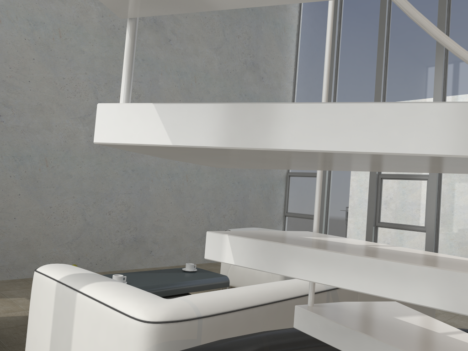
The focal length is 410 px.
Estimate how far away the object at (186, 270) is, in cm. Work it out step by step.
Edge pixels: (181, 269), (197, 270)
Actual size ≈ 13.7 cm
Size in the image = √((197 − 181)² + (270 − 269)²) = 16 px
Distance from the camera = focal length × actual size / size in the image = 410 × 13.7 / 16 = 351.1 cm
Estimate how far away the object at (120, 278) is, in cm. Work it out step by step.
Edge pixels: (112, 276), (126, 279)
Actual size ≈ 10.2 cm
Size in the image = √((126 − 112)² + (279 − 276)²) = 14 px
Distance from the camera = focal length × actual size / size in the image = 410 × 10.2 / 14 = 298.7 cm
